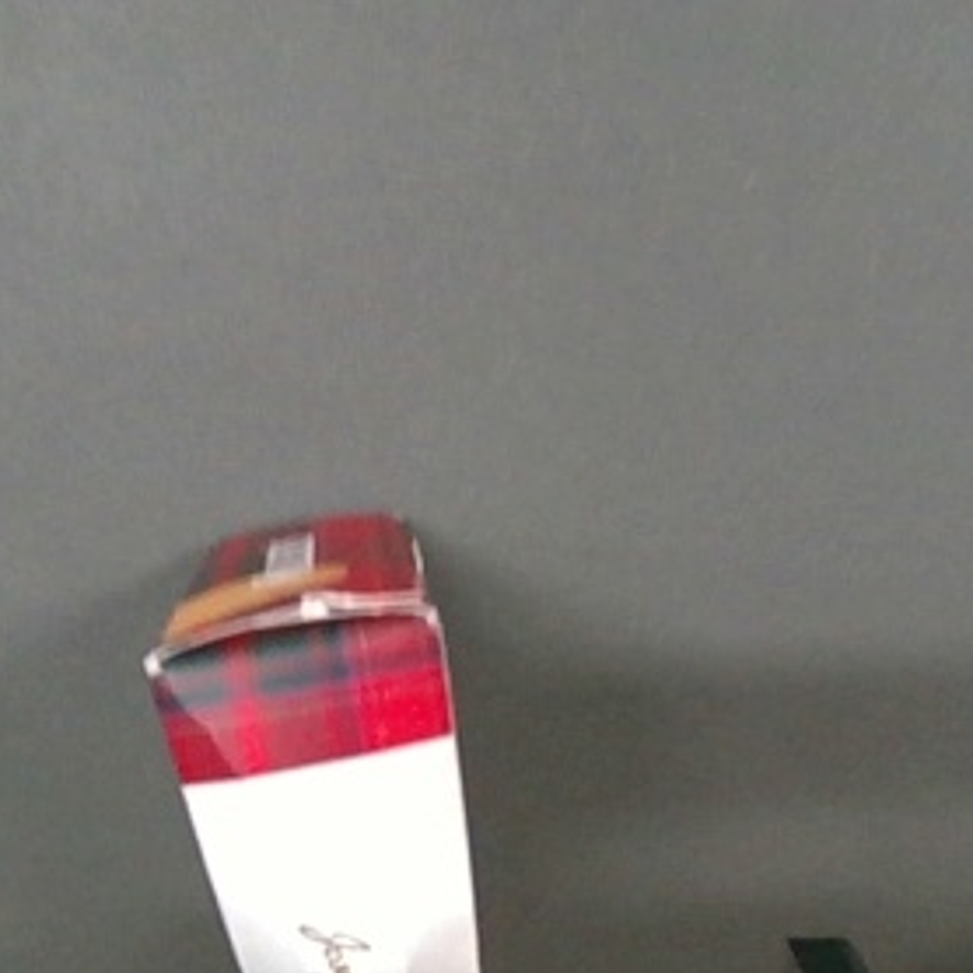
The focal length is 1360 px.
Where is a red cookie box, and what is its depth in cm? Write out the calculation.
Location: (348, 925)
Opposite edges: (235, 958), (473, 922)
Apparent size = sqrt((473 - 235)^2 + (958 - 922)^2) = 241 px
True size: about 3.3 cm
Depth = focal length * true size / apparent size = 1360 * 3.3 / 241 = 18.6 cm
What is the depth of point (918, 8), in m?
0.28
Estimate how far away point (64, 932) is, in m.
0.29
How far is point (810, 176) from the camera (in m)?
0.28
